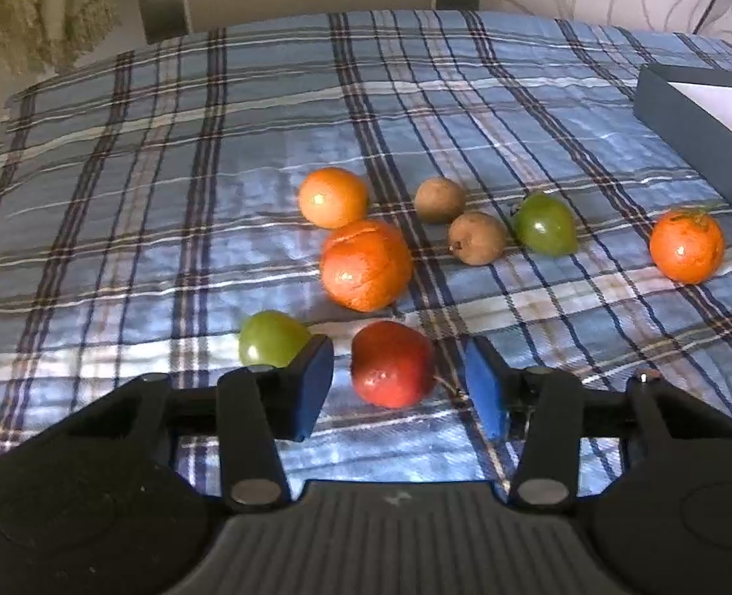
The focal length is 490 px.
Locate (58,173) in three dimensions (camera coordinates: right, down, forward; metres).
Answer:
(-0.226, -0.081, 0.295)

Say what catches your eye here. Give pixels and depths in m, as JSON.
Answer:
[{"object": "stemmed orange", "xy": [686, 245], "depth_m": 0.189}, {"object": "plaid cloth", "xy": [141, 183], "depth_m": 0.279}, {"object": "green fruit", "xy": [269, 340], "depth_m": 0.174}, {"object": "red fruit", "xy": [393, 365], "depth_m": 0.136}]

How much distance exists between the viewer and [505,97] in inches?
13.16

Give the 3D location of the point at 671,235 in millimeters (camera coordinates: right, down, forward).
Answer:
(143, -25, 195)

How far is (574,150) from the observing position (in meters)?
0.282

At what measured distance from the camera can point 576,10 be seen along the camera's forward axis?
0.547m

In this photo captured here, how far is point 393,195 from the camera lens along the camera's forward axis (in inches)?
10.18

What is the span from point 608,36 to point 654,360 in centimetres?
41.3

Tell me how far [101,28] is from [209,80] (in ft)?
0.545

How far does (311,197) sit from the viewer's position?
229mm

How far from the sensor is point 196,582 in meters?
0.048

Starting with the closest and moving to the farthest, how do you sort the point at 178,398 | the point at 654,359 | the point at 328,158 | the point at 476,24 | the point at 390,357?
the point at 178,398
the point at 390,357
the point at 654,359
the point at 328,158
the point at 476,24

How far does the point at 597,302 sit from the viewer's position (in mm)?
201

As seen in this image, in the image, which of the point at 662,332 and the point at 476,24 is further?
the point at 476,24

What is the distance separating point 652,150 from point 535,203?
14.6cm

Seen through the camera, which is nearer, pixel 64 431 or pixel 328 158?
pixel 64 431

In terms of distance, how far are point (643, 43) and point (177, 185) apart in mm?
491

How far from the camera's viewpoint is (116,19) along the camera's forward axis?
0.391 m
